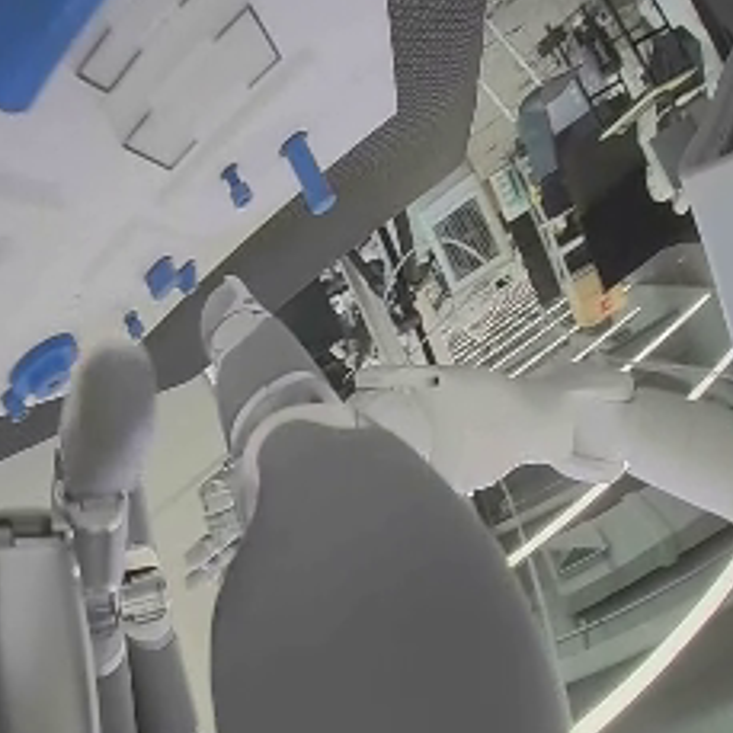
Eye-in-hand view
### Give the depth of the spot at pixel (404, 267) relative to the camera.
86.3 centimeters.

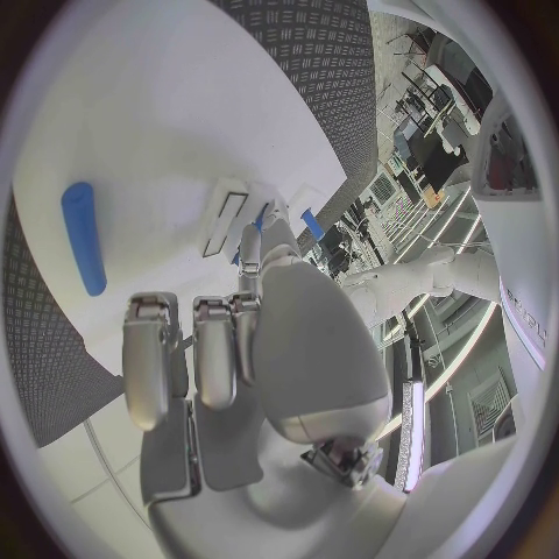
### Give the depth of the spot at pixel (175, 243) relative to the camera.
10.3 centimeters.

